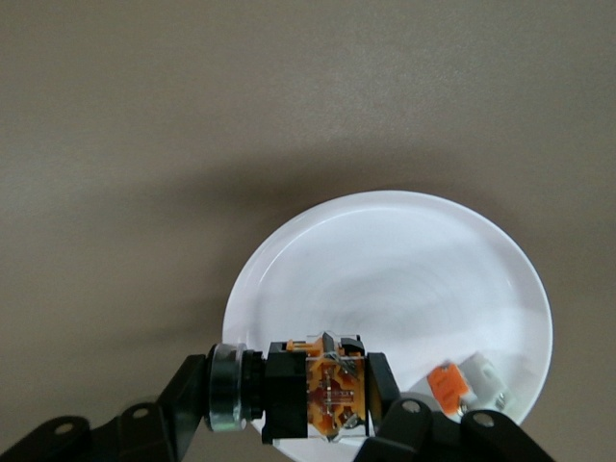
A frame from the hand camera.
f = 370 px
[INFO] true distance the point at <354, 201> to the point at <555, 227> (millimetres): 116
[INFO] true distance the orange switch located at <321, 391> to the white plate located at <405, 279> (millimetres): 93
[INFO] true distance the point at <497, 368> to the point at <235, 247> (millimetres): 171
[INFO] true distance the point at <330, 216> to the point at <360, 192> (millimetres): 22
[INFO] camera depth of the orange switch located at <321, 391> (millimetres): 148
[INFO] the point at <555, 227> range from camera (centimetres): 20.8
